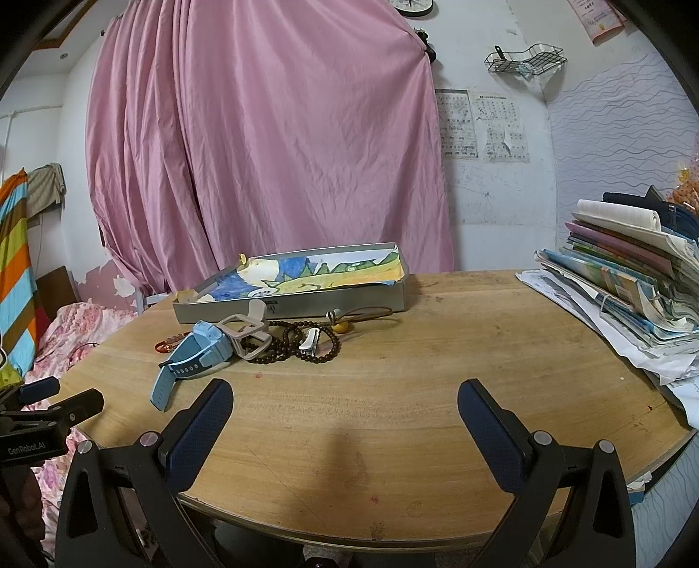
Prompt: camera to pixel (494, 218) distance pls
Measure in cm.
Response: approx. 88.0 cm

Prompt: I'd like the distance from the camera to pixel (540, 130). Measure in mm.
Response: approx. 676 mm

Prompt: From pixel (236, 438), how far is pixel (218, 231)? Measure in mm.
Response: approx. 932 mm

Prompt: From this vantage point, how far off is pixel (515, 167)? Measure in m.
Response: approx. 0.779 m

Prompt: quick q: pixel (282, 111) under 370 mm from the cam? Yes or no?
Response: no

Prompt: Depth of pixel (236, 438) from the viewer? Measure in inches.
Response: approx. 6.6 in

